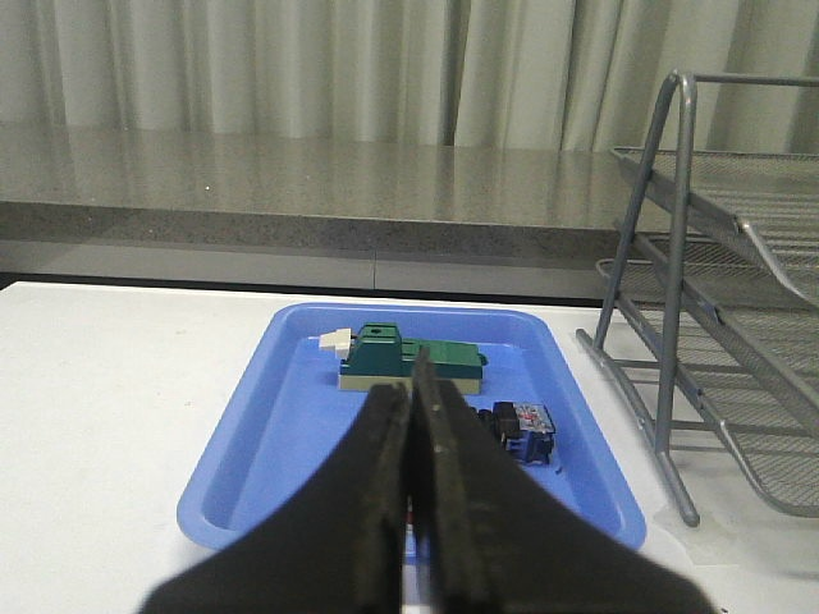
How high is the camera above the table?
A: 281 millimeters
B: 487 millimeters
A
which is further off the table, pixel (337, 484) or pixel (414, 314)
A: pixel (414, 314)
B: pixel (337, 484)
B
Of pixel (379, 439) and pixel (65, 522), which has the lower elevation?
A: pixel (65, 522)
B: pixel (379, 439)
A
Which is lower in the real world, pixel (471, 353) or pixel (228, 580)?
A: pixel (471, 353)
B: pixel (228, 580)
A
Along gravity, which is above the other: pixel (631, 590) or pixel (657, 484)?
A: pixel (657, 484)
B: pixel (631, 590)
B
